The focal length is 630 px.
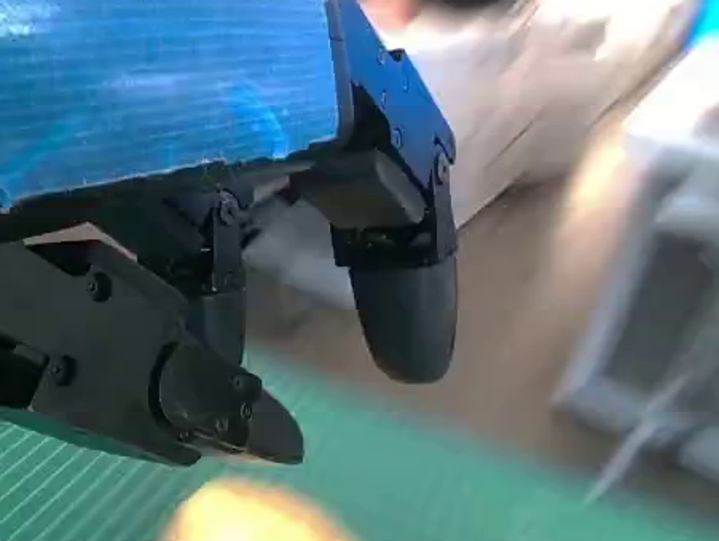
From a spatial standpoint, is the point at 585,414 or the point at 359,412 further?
the point at 585,414

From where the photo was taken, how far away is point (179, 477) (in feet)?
0.999

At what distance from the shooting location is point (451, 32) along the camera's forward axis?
168.7cm

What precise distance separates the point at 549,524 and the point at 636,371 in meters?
1.171

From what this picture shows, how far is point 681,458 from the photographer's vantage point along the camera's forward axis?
1386mm

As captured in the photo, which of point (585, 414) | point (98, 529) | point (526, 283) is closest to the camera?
point (98, 529)

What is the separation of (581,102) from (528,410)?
5.258ft

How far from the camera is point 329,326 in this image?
165.3 cm

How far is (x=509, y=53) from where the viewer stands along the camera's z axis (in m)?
1.963

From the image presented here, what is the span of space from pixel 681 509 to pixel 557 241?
1.277 metres

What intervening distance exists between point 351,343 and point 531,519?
1293 millimetres

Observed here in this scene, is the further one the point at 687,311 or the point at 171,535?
the point at 687,311

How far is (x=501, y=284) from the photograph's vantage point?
2.019 meters

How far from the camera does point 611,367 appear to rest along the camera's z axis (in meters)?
1.403

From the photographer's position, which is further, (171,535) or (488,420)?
(488,420)

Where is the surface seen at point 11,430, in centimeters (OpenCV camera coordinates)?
(-17.7, 8.1, 31.1)

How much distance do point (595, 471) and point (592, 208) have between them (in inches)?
66.27

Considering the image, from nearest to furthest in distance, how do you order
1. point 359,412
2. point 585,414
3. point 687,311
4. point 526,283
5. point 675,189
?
point 359,412 < point 675,189 < point 687,311 < point 585,414 < point 526,283

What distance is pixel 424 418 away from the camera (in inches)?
55.42

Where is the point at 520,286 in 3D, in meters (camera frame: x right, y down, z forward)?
(0.519, 0.051, 2.042)

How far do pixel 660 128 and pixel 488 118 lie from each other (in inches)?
46.33

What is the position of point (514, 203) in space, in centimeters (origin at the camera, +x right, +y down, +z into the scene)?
(65.4, -28.4, 267.1)

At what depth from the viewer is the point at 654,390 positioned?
4.480ft
